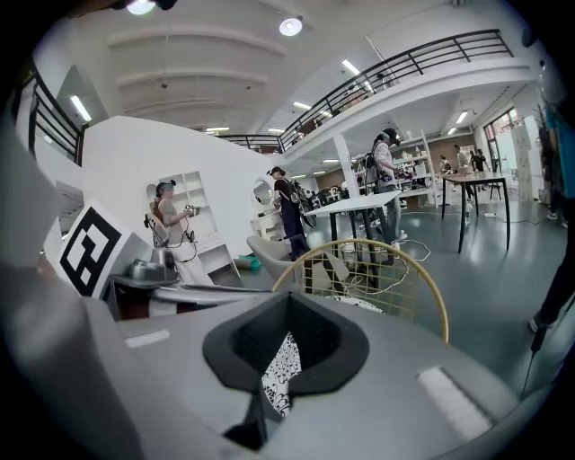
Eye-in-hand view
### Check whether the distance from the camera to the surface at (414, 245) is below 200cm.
Yep.

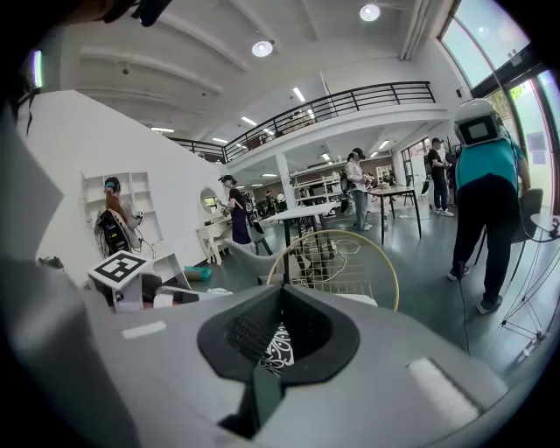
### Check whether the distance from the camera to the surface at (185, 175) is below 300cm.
Yep.

